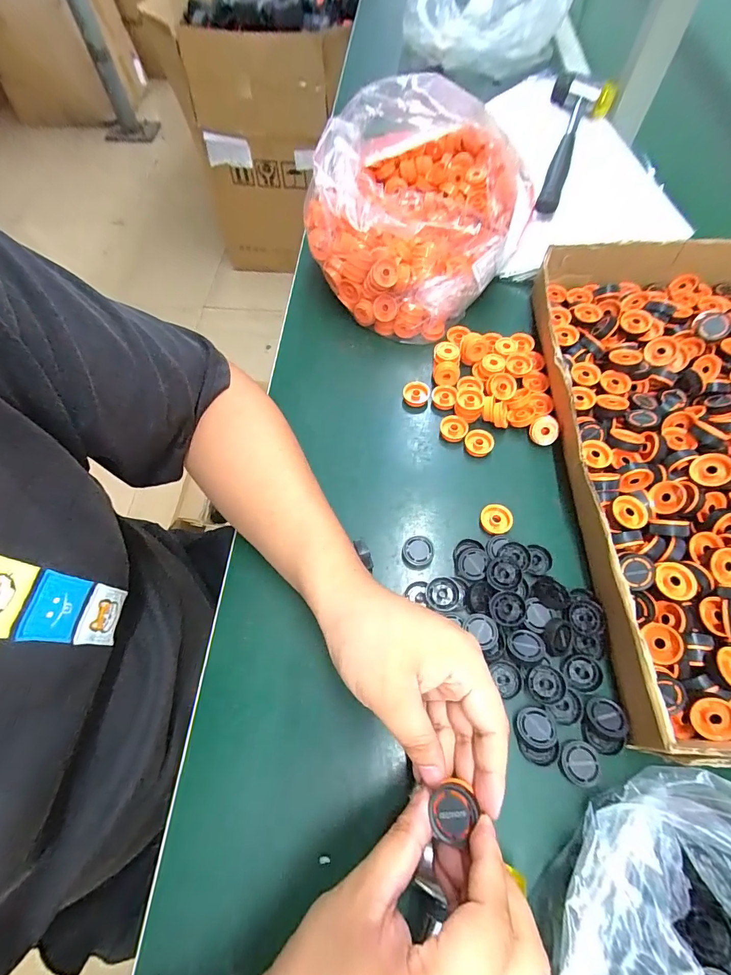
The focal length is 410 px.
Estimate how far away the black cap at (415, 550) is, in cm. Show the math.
Endpoints: (417, 535), (417, 569)
True span: about 2.8 cm
Span in pixels = 569 - 535 = 34 px
Distance = focal length * true span / span in pixels = 410 * 2.8 / 34 = 33.8 cm
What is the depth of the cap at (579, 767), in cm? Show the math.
Endpoints: (579, 740), (580, 787)
True span: about 3.1 cm
Span in pixels = sqrt((580 - 579)^2 + (787 - 740)^2) = 47 px
Distance = focal length * true span / span in pixels = 410 * 3.1 / 47 = 27.0 cm
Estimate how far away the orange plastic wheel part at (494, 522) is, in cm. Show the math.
Endpoints: (479, 519), (513, 519)
True span: about 2.9 cm
Span in pixels = 513 - 479 = 34 px
Distance = focal length * true span / span in pixels = 410 * 2.9 / 34 = 35.0 cm
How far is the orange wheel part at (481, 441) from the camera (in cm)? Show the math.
Endpoints: (463, 443), (494, 443)
True span: about 2.9 cm
Span in pixels = 494 - 463 = 31 px
Distance = focal length * true span / span in pixels = 410 * 2.9 / 31 = 38.4 cm
